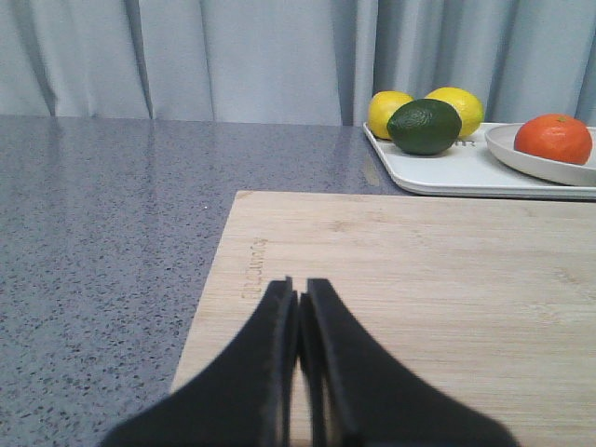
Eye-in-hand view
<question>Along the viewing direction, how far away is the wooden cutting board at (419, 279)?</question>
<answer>26.9 centimetres</answer>
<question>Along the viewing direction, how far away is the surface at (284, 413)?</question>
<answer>7.8 centimetres</answer>
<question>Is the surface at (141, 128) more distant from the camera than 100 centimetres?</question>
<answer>no</answer>
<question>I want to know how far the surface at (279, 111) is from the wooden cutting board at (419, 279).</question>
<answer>47.0 centimetres</answer>
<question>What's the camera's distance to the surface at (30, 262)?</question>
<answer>30.2 centimetres</answer>
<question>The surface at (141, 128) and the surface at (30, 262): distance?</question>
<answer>36.2 centimetres</answer>
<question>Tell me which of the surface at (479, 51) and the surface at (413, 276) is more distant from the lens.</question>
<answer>the surface at (479, 51)</answer>
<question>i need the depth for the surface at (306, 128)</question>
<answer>67.4 centimetres</answer>
